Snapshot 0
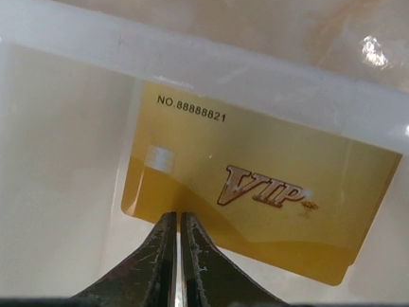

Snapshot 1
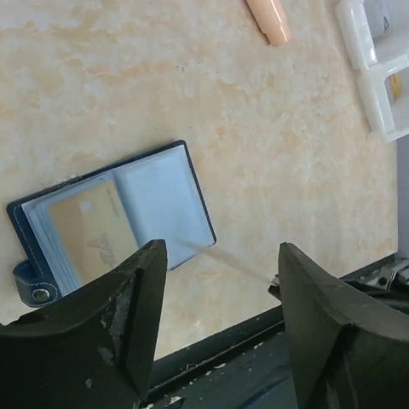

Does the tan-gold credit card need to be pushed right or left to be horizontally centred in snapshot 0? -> left
